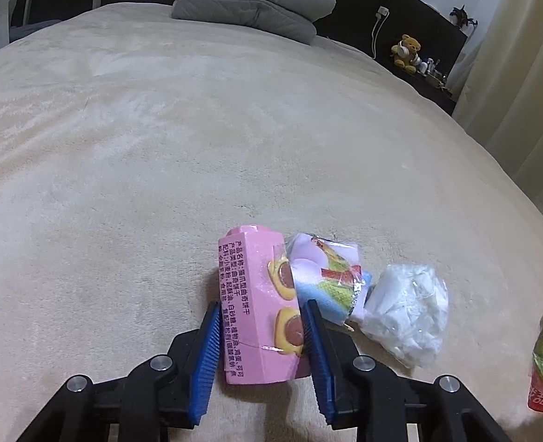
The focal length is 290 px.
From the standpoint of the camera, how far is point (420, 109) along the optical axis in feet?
2.37

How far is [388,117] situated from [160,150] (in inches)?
17.53

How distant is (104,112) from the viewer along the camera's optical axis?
219mm

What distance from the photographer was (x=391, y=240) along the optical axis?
0.21 meters

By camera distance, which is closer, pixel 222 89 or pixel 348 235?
pixel 348 235

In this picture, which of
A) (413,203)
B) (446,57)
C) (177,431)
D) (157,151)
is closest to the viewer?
(177,431)

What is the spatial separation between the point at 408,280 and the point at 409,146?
0.33 meters

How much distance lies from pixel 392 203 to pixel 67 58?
1.729 feet

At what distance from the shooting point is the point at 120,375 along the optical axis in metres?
0.09

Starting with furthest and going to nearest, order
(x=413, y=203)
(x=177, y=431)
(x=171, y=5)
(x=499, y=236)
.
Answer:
(x=171, y=5) → (x=499, y=236) → (x=413, y=203) → (x=177, y=431)

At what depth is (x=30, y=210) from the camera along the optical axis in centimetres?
12.8

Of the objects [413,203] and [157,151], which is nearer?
[157,151]

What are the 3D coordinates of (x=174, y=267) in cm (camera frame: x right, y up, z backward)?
(-5.0, -2.3, -14.0)

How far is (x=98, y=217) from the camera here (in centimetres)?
14.3

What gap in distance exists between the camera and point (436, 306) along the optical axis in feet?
0.42

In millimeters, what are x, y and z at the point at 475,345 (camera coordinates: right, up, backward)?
(155, -91, -161)

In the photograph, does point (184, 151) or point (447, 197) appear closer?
point (184, 151)

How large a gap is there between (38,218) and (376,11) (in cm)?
197.9

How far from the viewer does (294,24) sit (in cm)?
101.8

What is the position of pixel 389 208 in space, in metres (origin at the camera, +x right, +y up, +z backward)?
(0.107, 0.012, -0.245)

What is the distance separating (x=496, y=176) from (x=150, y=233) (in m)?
0.76

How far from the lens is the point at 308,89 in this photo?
0.43 m

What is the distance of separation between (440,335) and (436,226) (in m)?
0.15
